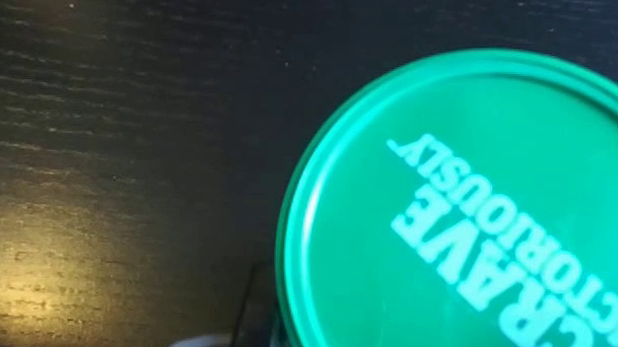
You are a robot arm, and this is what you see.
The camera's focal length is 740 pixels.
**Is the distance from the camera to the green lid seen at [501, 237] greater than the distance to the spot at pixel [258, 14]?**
No

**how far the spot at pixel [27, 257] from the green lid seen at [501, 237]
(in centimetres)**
Approximately 19.6 cm.

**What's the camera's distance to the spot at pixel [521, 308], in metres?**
I'd say 0.137 m.

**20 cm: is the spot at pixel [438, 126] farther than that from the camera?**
No

